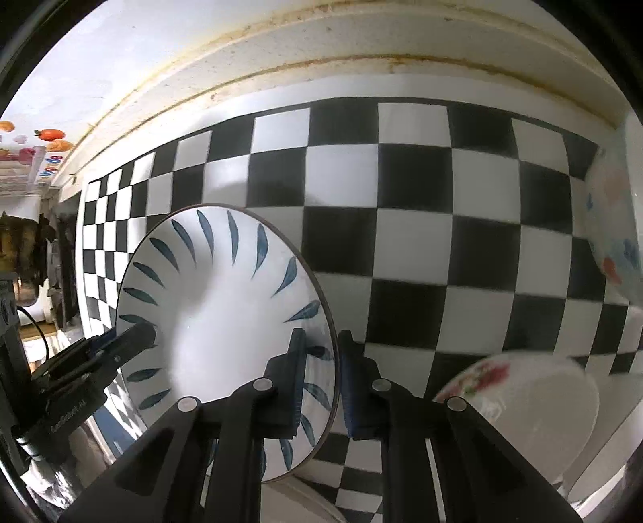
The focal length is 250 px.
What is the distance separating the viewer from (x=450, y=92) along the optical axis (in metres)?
0.108

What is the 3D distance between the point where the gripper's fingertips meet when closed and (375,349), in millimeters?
35

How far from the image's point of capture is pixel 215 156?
16.6cm

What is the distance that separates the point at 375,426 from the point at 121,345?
185mm

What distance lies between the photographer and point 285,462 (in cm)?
11.0

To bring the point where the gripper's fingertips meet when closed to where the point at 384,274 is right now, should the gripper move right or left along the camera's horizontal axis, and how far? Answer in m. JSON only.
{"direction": "right", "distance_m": 0.034}

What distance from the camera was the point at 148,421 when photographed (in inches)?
5.70

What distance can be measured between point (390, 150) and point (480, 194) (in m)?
0.058

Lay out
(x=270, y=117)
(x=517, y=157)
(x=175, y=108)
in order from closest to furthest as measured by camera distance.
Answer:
(x=517, y=157) → (x=270, y=117) → (x=175, y=108)

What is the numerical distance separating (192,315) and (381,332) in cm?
13.9

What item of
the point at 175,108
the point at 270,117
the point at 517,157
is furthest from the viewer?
the point at 175,108

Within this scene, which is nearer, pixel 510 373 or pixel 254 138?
pixel 510 373

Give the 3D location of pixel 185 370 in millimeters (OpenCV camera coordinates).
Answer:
(-113, 81, 172)

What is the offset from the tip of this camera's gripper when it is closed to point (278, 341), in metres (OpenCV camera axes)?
(-0.027, 0.005, 0.015)

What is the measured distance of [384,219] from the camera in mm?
132

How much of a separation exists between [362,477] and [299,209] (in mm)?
218

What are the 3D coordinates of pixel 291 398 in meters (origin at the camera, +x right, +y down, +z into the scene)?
(-0.010, 0.040, 0.072)

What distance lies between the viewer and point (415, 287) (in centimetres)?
13.1

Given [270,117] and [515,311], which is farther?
[270,117]

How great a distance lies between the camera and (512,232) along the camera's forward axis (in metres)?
0.108

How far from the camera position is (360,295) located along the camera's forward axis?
14.1 centimetres

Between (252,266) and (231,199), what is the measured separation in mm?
57

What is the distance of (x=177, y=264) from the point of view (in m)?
0.165

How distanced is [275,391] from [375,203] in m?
0.108

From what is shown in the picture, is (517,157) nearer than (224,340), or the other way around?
(517,157)

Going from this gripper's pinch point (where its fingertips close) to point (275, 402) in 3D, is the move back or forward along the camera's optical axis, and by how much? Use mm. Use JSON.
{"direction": "back", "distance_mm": 59}

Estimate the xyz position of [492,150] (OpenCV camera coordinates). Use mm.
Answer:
(101, -72, 106)
